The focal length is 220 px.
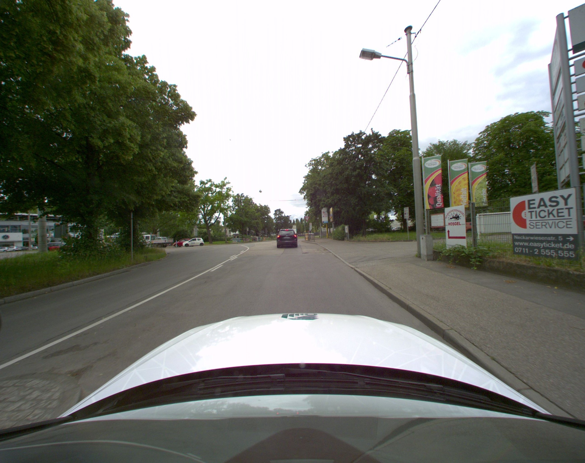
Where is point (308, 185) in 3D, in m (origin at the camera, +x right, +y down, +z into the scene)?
(2.24, -8.00, 39.69)

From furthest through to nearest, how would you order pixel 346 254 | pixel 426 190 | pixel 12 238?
pixel 12 238, pixel 426 190, pixel 346 254

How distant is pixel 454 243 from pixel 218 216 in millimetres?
44953

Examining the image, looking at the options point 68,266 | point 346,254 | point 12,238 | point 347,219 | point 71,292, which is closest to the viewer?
point 71,292

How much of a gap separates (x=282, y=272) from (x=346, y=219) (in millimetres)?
20012

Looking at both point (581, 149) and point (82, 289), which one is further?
point (82, 289)

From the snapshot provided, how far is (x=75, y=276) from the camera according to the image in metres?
8.30

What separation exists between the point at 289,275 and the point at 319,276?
1.03m

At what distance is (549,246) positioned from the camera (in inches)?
170

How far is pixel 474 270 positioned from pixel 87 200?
16.7 meters

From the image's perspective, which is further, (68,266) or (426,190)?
(426,190)

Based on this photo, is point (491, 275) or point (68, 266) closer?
point (491, 275)

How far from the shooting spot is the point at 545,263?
14.5 feet

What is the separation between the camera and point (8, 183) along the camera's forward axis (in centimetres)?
1069

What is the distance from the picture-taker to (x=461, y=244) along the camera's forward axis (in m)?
6.62

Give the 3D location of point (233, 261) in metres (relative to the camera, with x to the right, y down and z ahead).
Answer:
(-3.34, 1.62, 11.64)

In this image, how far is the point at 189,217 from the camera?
48.7 meters

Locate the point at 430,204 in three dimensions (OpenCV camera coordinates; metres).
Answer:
(13.04, -2.53, 21.38)

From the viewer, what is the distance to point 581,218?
4.19 m

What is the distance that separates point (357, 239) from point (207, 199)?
32516 millimetres

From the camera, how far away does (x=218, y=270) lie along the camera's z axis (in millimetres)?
8962

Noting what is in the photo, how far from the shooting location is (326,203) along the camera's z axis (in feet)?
105

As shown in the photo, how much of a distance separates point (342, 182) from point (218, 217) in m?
31.7
